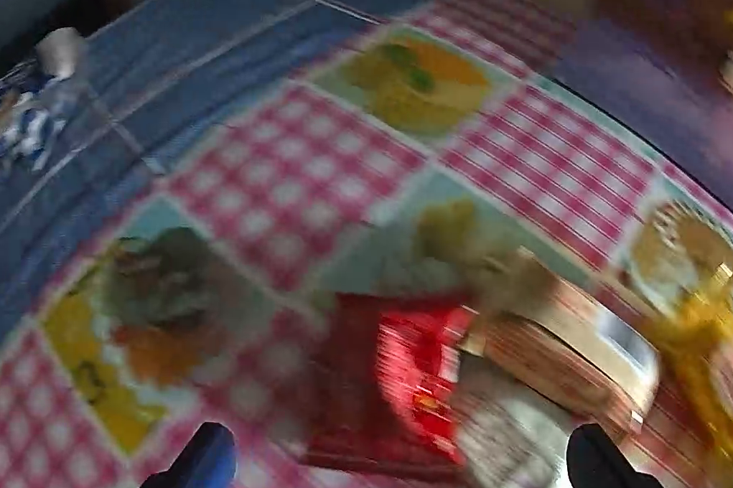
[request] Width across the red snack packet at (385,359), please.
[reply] The true width of the red snack packet at (385,359) is 59 mm.
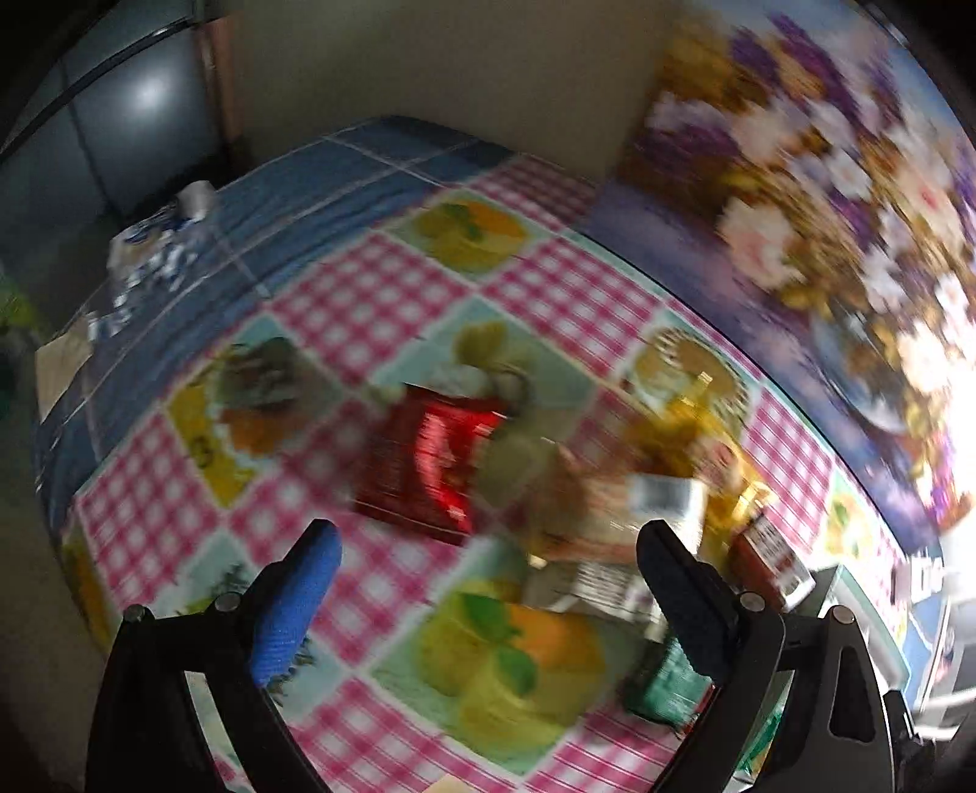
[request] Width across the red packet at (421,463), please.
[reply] The true width of the red packet at (421,463) is 58 mm.
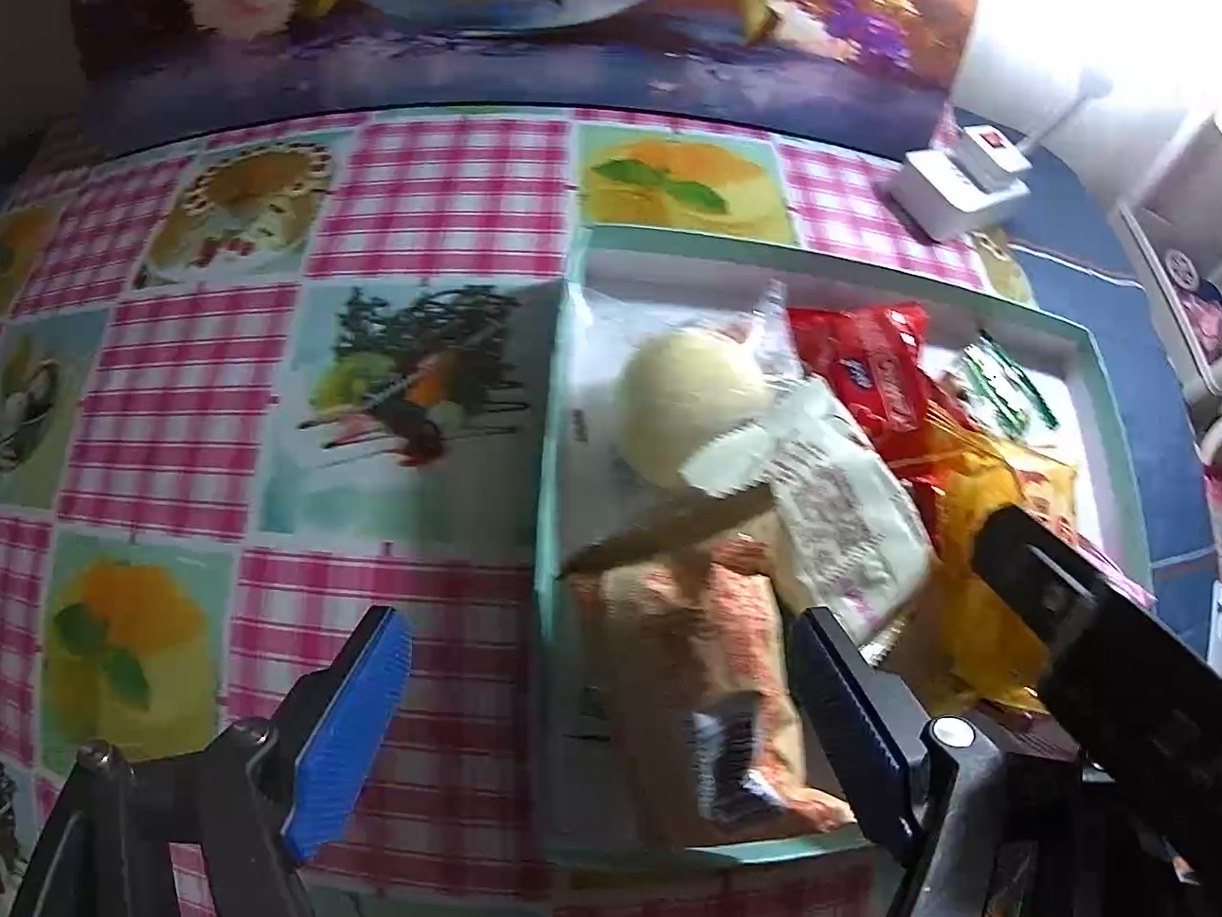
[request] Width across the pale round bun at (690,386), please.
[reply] The true width of the pale round bun at (690,386) is 55 mm.
